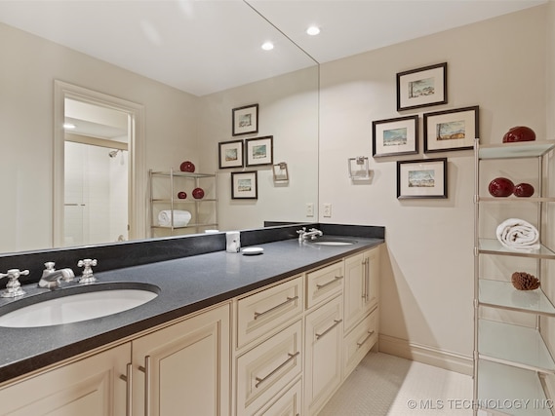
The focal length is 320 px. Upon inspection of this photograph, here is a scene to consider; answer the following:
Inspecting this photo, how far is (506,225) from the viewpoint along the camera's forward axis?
67.6 inches

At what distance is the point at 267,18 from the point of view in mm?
2097

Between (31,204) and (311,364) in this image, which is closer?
(31,204)

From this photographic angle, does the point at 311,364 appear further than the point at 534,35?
No

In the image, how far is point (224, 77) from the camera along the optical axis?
208 centimetres

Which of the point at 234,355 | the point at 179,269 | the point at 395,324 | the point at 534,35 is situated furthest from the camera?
the point at 395,324

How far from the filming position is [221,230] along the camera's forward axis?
1.99m

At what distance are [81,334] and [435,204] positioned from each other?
2212 millimetres

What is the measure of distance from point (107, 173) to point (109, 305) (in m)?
0.56

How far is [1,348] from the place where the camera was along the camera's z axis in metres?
0.63

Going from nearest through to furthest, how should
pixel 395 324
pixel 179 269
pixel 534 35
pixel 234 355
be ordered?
pixel 234 355 → pixel 179 269 → pixel 534 35 → pixel 395 324

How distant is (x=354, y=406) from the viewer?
182 cm

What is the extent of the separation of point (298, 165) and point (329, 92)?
2.24ft

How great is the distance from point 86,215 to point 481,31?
8.43ft

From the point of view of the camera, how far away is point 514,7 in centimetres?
195

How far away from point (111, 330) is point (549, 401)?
215cm

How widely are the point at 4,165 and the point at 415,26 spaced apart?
244 centimetres

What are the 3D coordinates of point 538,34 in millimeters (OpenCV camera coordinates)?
(1577, -1048, 1927)

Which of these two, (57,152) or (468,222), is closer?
(57,152)

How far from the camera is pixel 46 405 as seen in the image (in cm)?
62

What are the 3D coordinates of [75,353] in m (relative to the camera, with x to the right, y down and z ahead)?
(-0.42, 0.30, 0.65)

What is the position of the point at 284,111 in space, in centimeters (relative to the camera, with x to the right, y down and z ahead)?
(5, -78, 255)

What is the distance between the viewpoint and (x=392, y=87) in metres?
2.39
